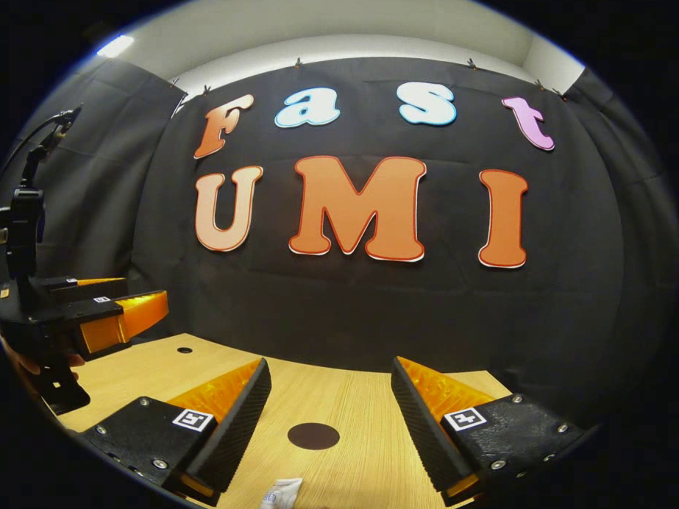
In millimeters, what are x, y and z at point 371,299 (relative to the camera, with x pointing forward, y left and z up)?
(582, -81, -128)

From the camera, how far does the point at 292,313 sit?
0.64 meters

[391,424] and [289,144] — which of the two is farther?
[289,144]

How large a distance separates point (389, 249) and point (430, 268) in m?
0.12

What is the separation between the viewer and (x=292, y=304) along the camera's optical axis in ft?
2.09

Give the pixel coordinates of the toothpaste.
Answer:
(279, 497)

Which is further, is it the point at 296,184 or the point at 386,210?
the point at 296,184

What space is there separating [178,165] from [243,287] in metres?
0.69

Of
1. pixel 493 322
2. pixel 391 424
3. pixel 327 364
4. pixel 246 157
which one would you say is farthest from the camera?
pixel 246 157

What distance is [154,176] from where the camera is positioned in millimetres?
778

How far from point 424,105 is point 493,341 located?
80.9 centimetres

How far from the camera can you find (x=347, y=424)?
32.6 centimetres

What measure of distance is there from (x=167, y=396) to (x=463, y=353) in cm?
73.1

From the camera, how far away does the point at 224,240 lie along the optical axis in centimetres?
70.2

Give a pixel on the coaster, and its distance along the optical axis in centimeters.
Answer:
(313, 435), 28.4 centimeters

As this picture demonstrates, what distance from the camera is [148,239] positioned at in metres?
0.78

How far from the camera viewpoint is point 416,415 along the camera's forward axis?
0.08 m

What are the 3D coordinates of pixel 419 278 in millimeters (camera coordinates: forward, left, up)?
(551, -198, -66)

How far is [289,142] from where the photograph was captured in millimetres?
663
